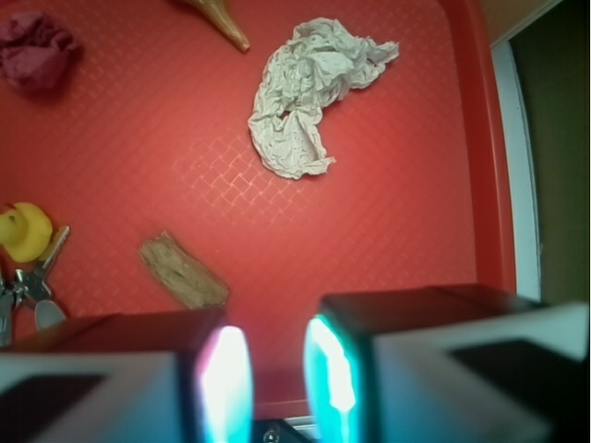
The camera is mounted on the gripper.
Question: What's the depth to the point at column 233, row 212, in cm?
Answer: It's roughly 19.1 cm from the lens.

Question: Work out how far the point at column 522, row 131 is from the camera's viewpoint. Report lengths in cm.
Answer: Close to 21.8 cm.

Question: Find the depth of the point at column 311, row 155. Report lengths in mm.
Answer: About 190 mm.

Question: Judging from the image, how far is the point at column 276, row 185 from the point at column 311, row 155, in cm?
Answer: Just about 2.9 cm.

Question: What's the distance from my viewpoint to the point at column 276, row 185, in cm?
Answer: About 19.4 cm.

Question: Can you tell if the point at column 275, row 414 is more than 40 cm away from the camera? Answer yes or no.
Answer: No

